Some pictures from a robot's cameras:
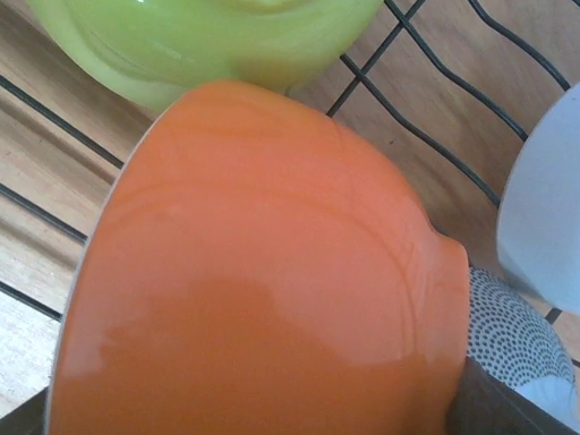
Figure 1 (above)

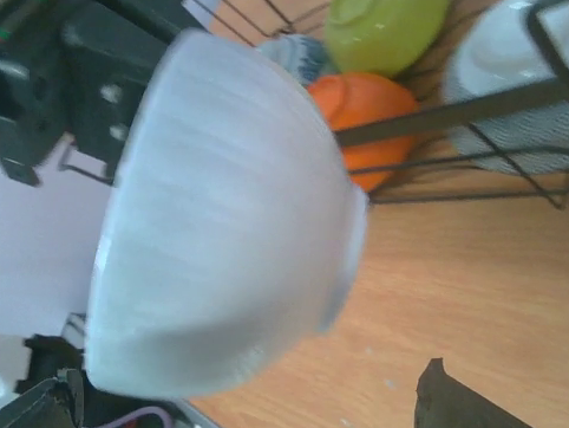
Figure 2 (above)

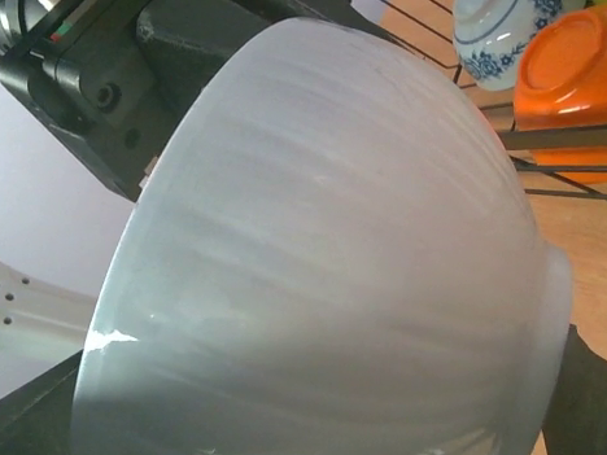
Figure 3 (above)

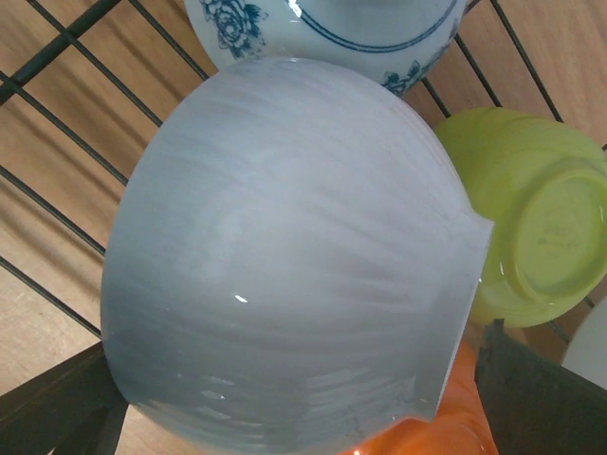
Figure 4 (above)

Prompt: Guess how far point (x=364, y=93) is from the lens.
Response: The depth is 9 centimeters.

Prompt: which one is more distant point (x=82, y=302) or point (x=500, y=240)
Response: Point (x=82, y=302) is more distant.

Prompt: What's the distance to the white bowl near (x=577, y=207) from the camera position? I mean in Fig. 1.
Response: It's 16 centimeters away.

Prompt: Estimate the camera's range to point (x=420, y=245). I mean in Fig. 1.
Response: 9 centimeters or so.

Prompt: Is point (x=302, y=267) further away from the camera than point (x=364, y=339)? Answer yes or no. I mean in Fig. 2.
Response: no

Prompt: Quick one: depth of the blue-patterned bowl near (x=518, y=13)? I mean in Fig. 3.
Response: Roughly 35 centimeters from the viewpoint.

